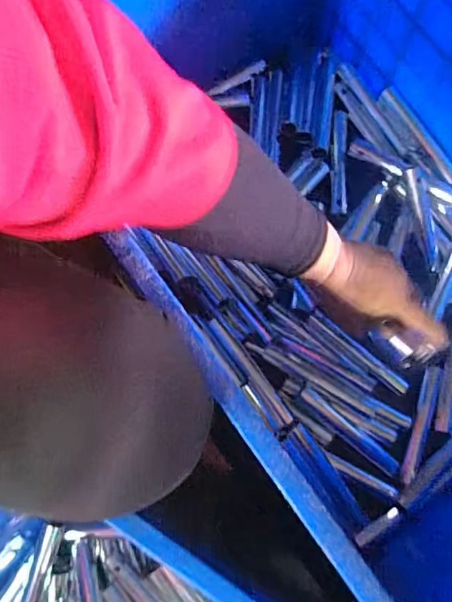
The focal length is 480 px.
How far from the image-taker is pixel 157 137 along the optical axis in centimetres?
26.9

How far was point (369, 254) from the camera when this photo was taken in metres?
0.462

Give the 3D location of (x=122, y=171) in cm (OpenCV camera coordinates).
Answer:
(-5.3, -6.6, 26.2)

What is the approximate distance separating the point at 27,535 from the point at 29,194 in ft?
1.441

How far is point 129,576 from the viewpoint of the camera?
498 millimetres

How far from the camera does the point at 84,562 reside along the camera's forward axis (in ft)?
1.675

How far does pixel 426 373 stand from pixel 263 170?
32.1cm

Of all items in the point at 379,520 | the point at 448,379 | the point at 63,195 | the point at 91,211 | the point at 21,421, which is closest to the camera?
the point at 63,195

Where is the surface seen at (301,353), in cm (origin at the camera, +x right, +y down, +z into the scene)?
(8.7, 6.1, 54.0)

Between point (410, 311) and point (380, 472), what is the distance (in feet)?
0.641

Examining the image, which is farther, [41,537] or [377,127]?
[377,127]

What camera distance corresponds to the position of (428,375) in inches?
21.12

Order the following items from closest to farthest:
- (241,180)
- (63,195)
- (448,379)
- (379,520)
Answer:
(63,195) < (241,180) < (379,520) < (448,379)

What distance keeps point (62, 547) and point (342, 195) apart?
21.50 inches

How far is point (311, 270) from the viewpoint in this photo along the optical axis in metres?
0.437

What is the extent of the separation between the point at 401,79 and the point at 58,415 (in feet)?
1.811

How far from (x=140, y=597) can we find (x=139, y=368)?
0.334m

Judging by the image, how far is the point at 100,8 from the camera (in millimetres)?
243

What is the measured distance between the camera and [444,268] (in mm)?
576

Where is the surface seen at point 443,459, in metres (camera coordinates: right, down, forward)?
(0.246, 0.179, 0.509)

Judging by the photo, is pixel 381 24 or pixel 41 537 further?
pixel 381 24

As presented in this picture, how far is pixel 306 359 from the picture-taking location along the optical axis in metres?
0.537

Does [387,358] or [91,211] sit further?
[387,358]
